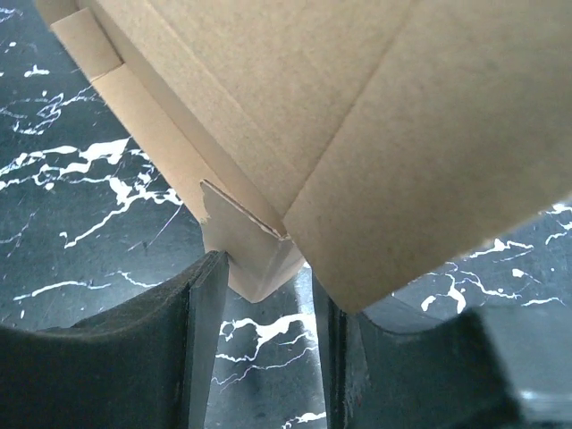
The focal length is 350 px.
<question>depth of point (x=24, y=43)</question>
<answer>about 25.6 centimeters</answer>
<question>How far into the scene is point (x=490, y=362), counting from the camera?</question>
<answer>about 3.5 centimeters</answer>
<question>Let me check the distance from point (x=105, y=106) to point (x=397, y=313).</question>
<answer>about 24.7 centimeters</answer>
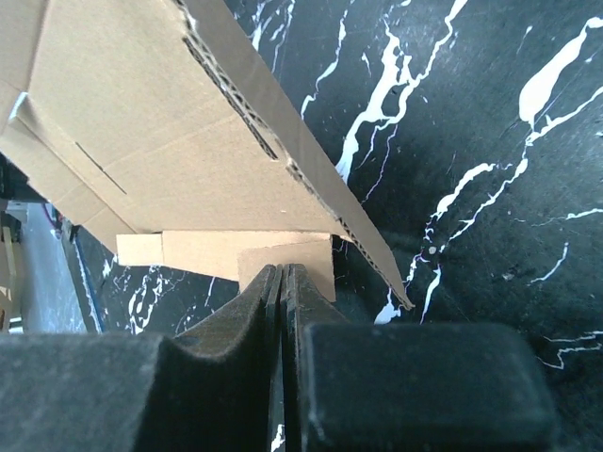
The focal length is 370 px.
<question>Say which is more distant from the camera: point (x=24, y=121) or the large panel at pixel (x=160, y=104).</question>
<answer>point (x=24, y=121)</answer>
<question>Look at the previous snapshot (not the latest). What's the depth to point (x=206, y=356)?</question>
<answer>about 11.5 centimeters</answer>
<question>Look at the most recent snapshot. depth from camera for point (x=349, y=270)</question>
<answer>about 16.8 centimeters</answer>
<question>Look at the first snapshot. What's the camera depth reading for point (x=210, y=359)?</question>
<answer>about 12.4 centimeters</answer>
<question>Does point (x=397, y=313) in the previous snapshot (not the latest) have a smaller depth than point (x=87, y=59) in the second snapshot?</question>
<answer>yes</answer>
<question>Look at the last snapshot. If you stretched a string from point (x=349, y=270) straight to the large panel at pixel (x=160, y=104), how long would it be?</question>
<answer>about 11.2 centimeters</answer>
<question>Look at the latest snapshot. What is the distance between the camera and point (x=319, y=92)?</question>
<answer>about 18.0 centimeters</answer>
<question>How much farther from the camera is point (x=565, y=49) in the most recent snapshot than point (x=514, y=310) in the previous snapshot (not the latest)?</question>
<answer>7.5 centimeters</answer>
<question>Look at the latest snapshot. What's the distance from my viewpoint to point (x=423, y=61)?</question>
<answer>about 14.2 centimeters</answer>
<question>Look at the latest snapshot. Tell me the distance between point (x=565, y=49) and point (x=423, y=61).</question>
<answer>about 4.7 centimeters</answer>
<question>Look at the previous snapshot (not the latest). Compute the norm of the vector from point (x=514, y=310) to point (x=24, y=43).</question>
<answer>about 33.8 centimeters</answer>
